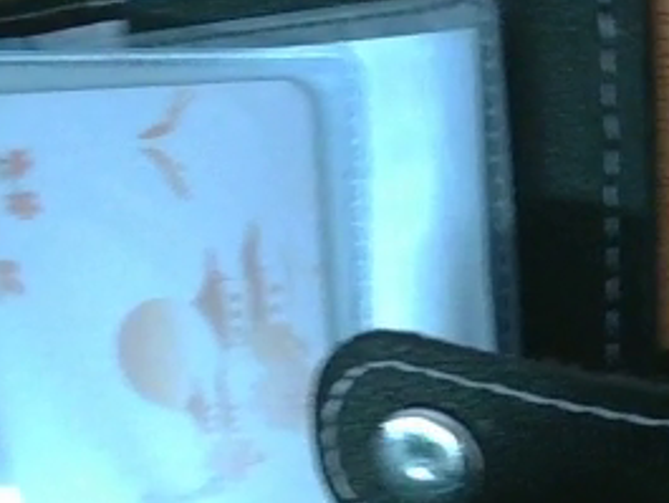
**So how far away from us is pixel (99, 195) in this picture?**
It's 10.3cm away.

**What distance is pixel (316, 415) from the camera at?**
The camera is 9.1cm from pixel (316, 415).

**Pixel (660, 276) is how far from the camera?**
About 9.1cm.

